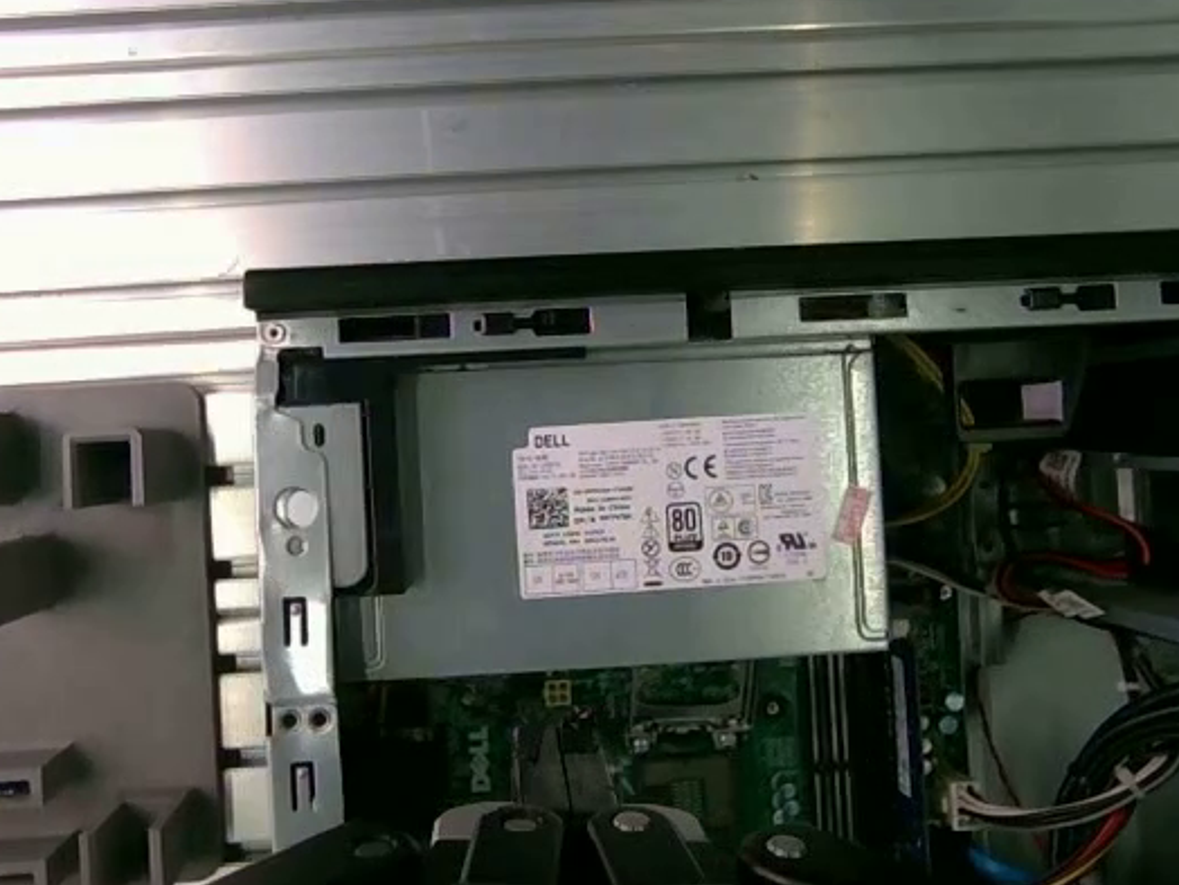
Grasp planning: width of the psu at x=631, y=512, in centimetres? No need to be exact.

approx. 9 cm

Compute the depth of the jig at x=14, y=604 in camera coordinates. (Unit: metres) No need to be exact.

approx. 0.34 m

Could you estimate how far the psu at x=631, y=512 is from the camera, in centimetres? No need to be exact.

approx. 22 cm

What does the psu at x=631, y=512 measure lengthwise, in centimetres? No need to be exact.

approx. 15 cm

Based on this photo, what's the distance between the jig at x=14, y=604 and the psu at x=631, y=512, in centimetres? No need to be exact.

approx. 26 cm

